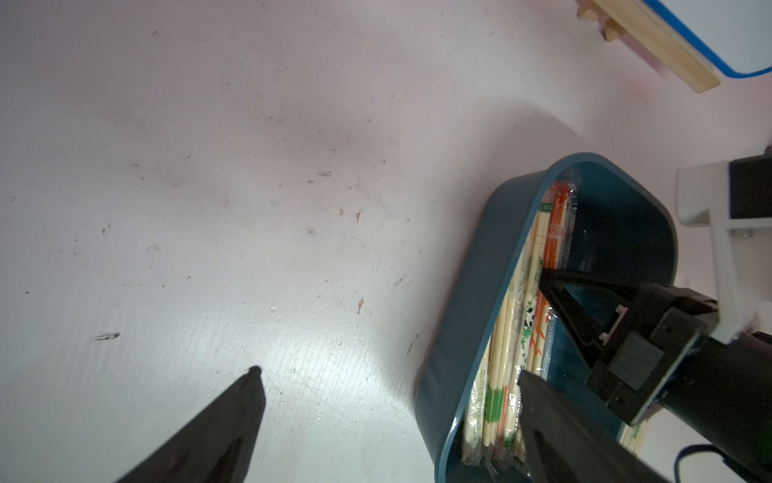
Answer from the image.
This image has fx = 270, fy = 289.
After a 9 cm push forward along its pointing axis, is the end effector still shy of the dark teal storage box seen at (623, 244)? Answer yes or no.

yes

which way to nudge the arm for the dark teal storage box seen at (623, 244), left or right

right

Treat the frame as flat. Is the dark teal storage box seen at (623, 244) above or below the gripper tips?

above

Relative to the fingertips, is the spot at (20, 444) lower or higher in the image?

lower

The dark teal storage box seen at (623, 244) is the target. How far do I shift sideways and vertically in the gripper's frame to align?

21.6 cm right and 2.7 cm down

